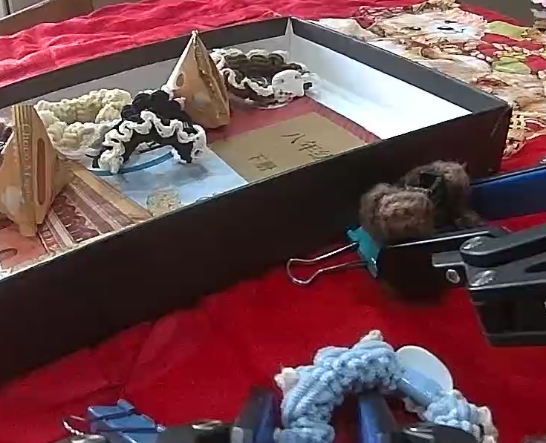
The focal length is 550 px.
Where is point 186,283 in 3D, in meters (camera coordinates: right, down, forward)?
(-0.032, 0.022, 0.202)

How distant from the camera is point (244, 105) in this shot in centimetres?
34.2

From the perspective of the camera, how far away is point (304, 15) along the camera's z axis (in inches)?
21.28

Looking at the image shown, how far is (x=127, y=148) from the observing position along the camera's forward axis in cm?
26.0

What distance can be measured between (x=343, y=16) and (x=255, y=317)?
41.5 centimetres

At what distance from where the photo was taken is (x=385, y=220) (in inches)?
7.53

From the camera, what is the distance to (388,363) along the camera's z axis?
14.4cm

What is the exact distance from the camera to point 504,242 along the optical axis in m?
0.148

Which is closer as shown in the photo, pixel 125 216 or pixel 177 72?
pixel 125 216

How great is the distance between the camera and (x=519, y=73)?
0.411 m

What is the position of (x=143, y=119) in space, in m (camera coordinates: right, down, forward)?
(-0.060, -0.047, 0.247)

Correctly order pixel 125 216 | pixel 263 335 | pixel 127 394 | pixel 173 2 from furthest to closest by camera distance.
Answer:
pixel 173 2 → pixel 125 216 → pixel 263 335 → pixel 127 394

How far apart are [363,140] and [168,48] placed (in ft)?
0.534

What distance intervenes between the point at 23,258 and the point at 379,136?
0.194m

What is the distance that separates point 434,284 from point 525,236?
0.049 m

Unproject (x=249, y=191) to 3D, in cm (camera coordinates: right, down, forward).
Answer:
(-0.8, -1.1, 19.6)

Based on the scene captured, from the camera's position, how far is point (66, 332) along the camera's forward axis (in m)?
0.182

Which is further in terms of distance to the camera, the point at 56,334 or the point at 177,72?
the point at 177,72

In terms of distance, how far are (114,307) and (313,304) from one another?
0.240ft

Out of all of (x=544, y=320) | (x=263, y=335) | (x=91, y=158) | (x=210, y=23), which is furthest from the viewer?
(x=210, y=23)

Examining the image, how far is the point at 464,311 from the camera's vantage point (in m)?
0.196

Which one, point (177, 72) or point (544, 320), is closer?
point (544, 320)

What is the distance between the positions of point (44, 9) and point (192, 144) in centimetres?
58.2
